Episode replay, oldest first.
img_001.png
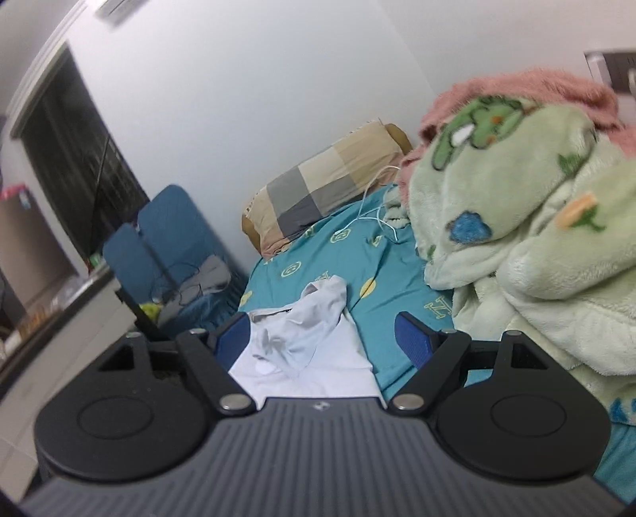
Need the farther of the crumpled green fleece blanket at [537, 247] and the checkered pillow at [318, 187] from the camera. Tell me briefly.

The checkered pillow is more distant.

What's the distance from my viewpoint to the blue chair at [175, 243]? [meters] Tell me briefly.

Looks like 1.5 m.

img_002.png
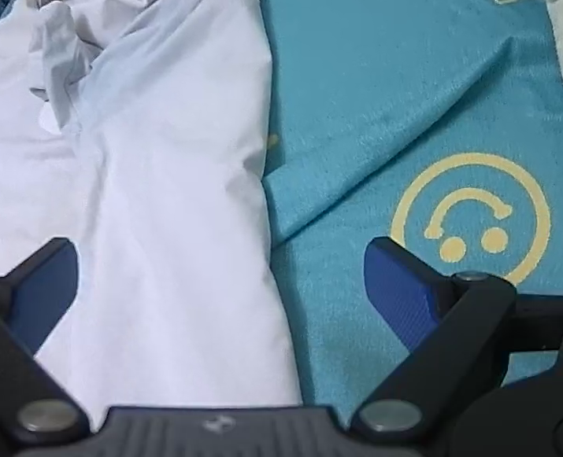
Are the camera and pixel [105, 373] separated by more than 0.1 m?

yes

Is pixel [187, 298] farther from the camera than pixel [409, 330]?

yes

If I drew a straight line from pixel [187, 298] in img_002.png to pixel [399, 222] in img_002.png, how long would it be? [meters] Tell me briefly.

About 0.1 m.

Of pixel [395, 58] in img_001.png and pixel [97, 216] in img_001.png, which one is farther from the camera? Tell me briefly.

The farther one is pixel [97, 216] in img_001.png.

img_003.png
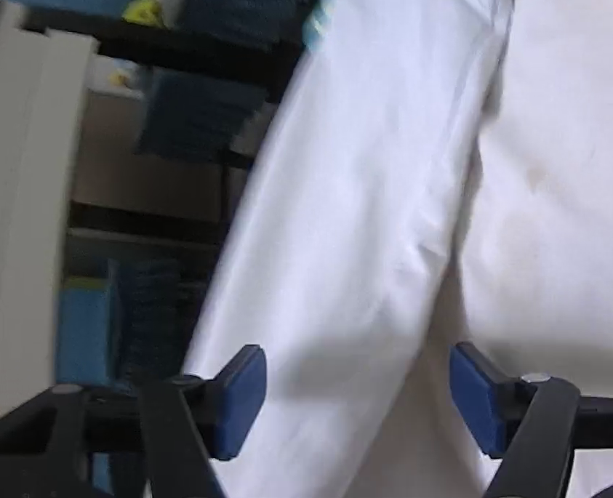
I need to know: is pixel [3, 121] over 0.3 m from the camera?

yes

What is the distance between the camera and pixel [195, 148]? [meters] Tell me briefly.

About 1.4 m.

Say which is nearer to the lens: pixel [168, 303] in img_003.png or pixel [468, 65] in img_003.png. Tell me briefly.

Pixel [468, 65] in img_003.png is closer to the camera.

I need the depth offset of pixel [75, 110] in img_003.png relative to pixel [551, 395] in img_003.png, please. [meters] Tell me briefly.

The gap is 0.6 m.

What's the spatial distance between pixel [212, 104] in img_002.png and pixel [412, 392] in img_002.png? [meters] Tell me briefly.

The distance is about 0.3 m.

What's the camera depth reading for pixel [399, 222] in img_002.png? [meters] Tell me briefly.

The depth is 0.3 m.

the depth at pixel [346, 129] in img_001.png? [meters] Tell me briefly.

Pixel [346, 129] in img_001.png sits about 1.3 m away.

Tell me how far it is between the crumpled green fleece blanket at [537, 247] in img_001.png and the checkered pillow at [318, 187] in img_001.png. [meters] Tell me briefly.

That's roughly 1.0 m.

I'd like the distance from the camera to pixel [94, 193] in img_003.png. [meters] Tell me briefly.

Roughly 1.4 m from the viewpoint.

